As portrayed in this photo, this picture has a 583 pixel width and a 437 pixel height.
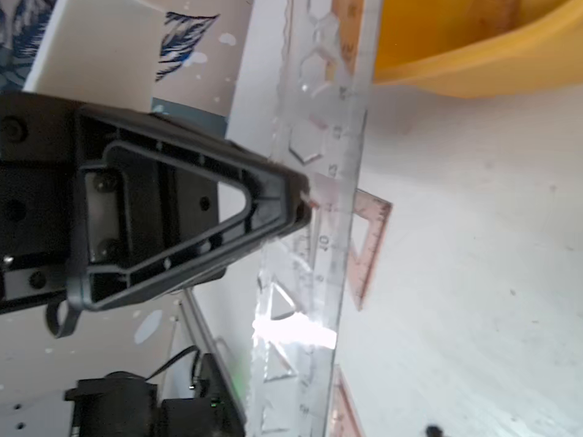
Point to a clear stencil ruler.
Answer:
(325, 165)

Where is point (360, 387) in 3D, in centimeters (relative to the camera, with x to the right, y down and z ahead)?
(4.4, 9.8, 25.4)

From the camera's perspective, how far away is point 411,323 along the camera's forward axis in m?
0.224

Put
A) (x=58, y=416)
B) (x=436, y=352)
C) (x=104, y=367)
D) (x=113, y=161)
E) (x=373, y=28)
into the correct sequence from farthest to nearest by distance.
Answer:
(x=104, y=367)
(x=58, y=416)
(x=436, y=352)
(x=113, y=161)
(x=373, y=28)

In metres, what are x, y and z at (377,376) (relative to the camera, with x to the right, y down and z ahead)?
(0.052, 0.088, 0.242)

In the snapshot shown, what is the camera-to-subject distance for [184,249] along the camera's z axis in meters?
0.123

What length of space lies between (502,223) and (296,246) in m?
0.117

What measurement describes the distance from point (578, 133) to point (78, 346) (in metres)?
0.719

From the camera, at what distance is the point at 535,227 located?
0.555 feet

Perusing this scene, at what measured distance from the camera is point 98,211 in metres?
0.130

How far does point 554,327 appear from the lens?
0.156m

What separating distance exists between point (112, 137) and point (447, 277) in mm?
163

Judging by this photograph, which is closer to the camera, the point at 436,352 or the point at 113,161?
the point at 113,161

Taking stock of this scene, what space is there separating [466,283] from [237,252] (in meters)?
0.130

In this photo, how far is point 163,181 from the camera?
0.466 ft

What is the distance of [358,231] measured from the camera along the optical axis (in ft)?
0.923

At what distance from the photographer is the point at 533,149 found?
0.175 m

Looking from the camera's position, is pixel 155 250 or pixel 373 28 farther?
pixel 155 250
